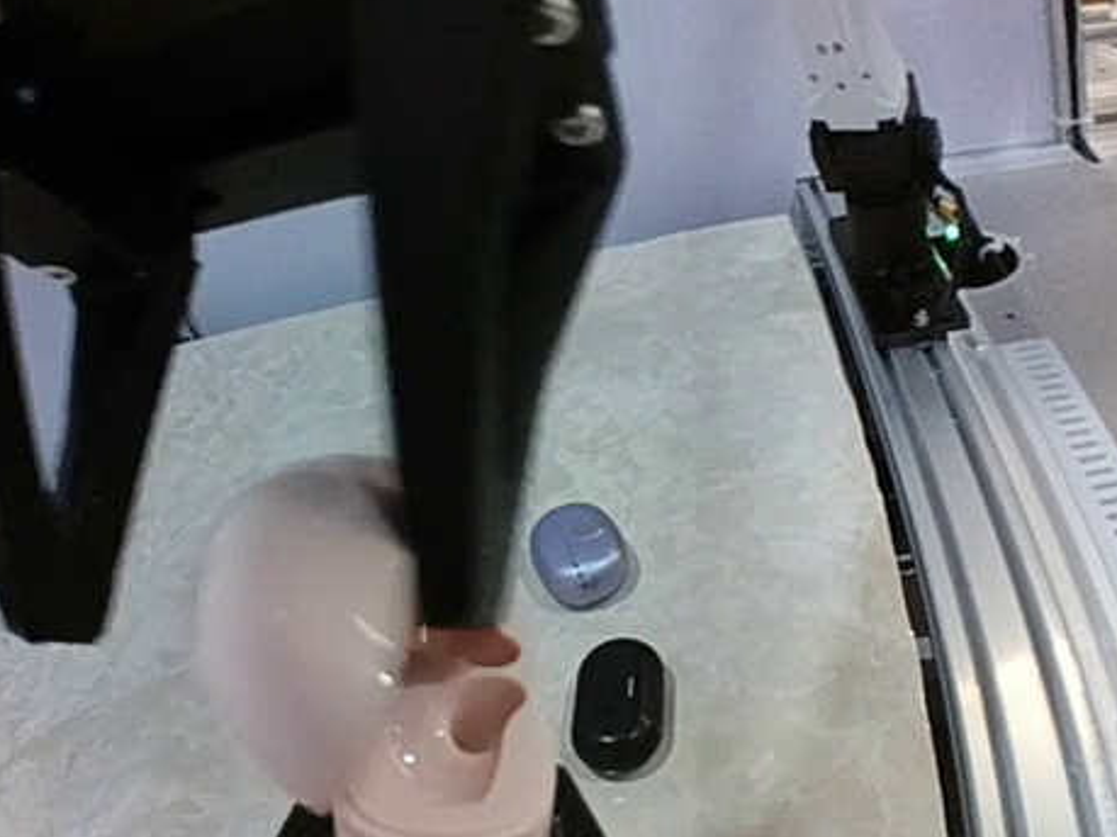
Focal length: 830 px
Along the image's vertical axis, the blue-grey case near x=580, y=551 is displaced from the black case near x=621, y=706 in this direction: up.
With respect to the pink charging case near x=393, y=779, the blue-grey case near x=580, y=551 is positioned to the right in the frame.
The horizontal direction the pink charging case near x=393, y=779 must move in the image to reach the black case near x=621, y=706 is right.
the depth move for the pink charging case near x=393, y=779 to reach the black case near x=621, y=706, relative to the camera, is farther
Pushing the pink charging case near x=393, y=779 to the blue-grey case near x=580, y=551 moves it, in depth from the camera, farther
